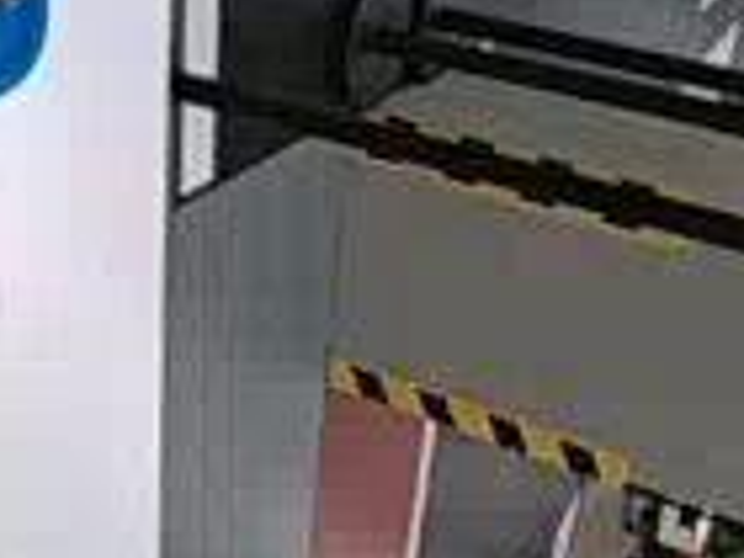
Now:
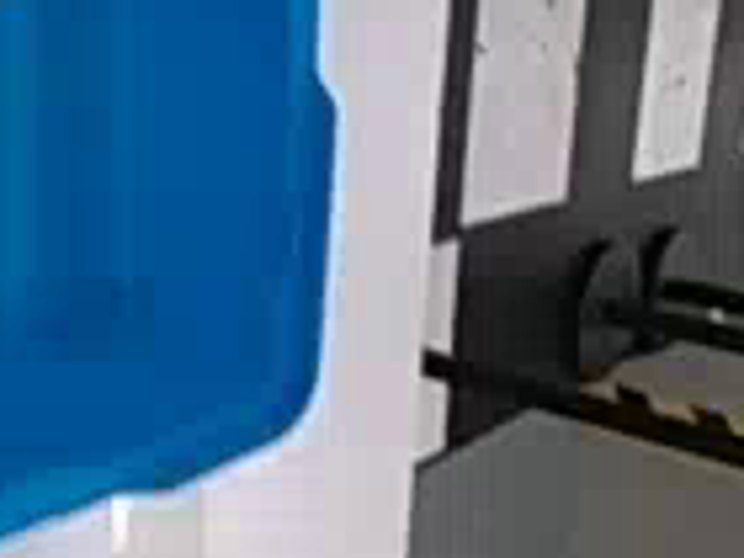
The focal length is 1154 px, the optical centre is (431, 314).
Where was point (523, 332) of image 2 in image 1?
[290, 57]
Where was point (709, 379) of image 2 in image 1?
[477, 109]
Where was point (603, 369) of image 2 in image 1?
[374, 99]
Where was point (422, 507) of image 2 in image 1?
[189, 236]
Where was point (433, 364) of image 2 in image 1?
[192, 85]
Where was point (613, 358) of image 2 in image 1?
[384, 89]
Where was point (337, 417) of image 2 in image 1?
[80, 95]
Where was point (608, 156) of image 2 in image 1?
out of view
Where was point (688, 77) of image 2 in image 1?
out of view
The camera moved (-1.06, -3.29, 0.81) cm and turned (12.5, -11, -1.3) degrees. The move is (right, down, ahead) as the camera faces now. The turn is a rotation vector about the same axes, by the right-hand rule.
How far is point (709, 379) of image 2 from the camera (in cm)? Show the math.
Match in image 1: (477, 109)
Lens distortion: small
With the camera's turn undone = (477, 109) rotated by (-12.5, 11, 1.3) degrees = (704, 365)
Disparity in y = 365 - 379 = -14 px
Pixels from centre = 365 - 314 = 51 px
Depth = (focal length * move down - pixels from centre * move ahead) / disparity = (1154 * (-3.29) - 51 * 0.81) / (-14) = (-3796.66 - 41.31) / (-14) = -3837.97 / (-14) = 274.1 cm
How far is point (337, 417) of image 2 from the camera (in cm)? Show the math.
Match in image 1: (80, 95)
Lens distortion: small
With the camera's turn undone = (80, 95) rotated by (-12.5, 11, 1.3) degrees = (318, 348)
Disparity in y = 348 - 417 = -69 px
Pixels from centre = 348 - 314 = 34 px
Depth = (focal length * move down - pixels from centre * move ahead) / disparity = (1154 * (-3.29) - 34 * 0.81) / (-69) = (-3796.66 - 27.54) / (-69) = -3824.2 / (-69) = 55.4 cm
